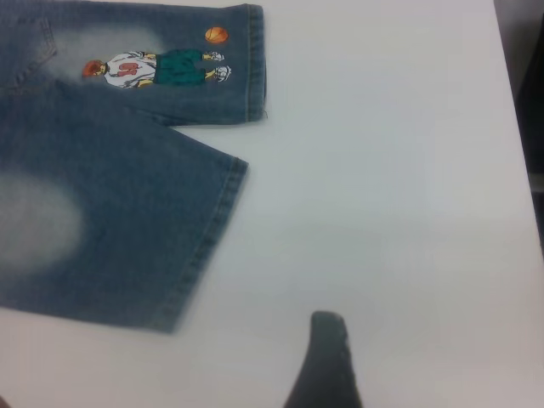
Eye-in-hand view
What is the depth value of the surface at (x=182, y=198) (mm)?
488 mm
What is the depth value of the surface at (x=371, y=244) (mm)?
455 mm
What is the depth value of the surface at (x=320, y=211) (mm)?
476 mm
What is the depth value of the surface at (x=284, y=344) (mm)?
411 mm
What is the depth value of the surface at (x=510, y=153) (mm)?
505 mm
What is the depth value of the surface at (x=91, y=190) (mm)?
498 mm
